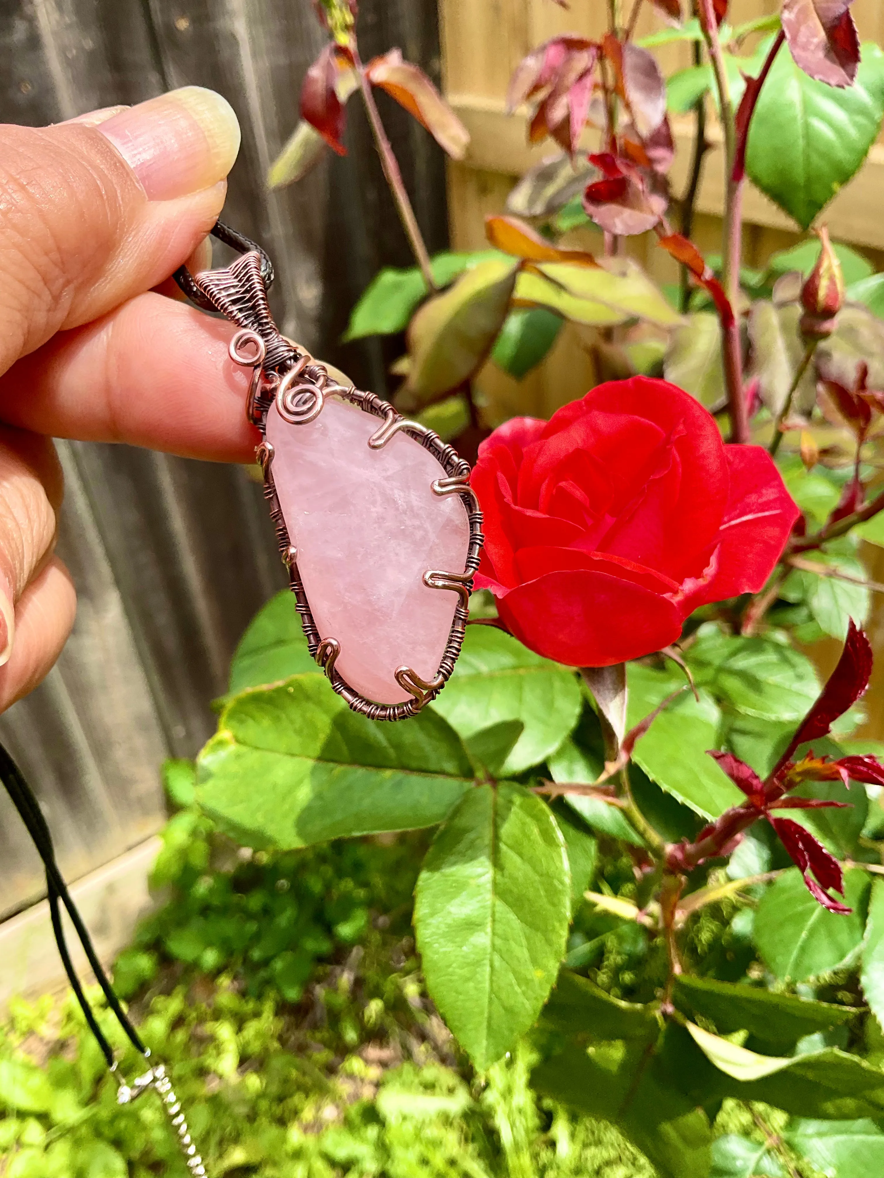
Q1. Quick one: depth of the red rose?
A) 0.216m
B) 0.141m
A1. A

Q2. What's the grasp width for the green rose leaf at (493, 915)?
A) 0.062m
B) 0.193m
C) 0.110m
D) 0.036m
A2. D

Q3. Width across the red rose, please.
A) 0.062m
B) 0.135m
C) 0.294m
D) 0.643m
A3. A

Q4. distance from camera to the green rose leaf at (493, 915)?
A) 0.145m
B) 0.253m
A4. B

